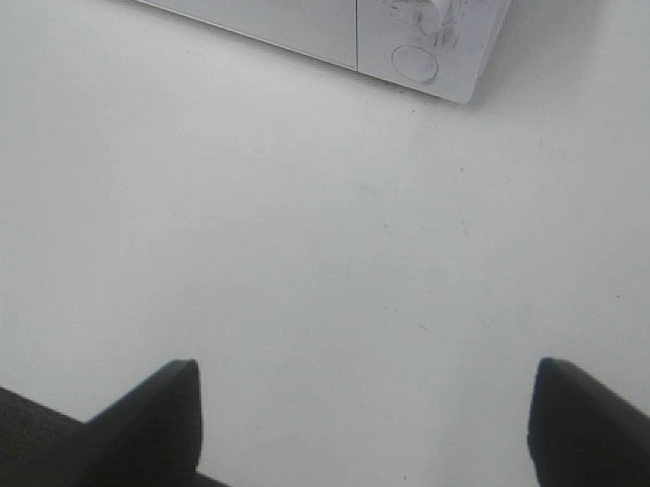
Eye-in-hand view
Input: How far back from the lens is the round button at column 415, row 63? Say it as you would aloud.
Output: Forty-three centimetres
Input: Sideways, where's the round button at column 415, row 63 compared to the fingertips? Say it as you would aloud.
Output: Four centimetres right
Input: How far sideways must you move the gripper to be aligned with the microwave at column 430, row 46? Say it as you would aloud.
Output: Five centimetres right
